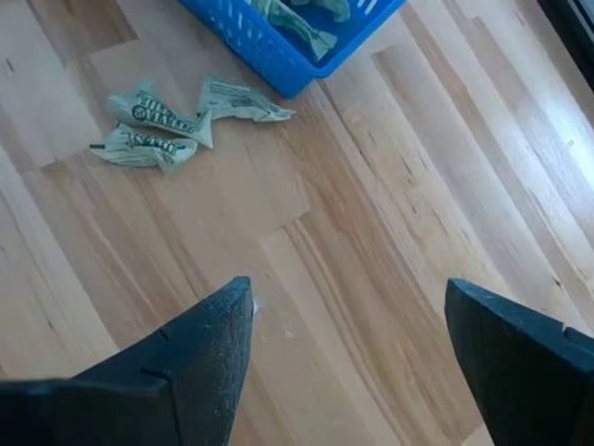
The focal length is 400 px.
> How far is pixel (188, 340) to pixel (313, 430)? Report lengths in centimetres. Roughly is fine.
About 17 cm apart.
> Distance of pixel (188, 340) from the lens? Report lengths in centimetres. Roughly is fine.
Depth: 7 cm.
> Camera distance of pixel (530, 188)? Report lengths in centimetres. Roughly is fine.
Somewhere near 29 cm.
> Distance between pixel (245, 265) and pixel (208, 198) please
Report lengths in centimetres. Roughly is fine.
The distance is about 4 cm.
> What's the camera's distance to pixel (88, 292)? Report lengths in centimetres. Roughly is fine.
I'd say 20 cm.
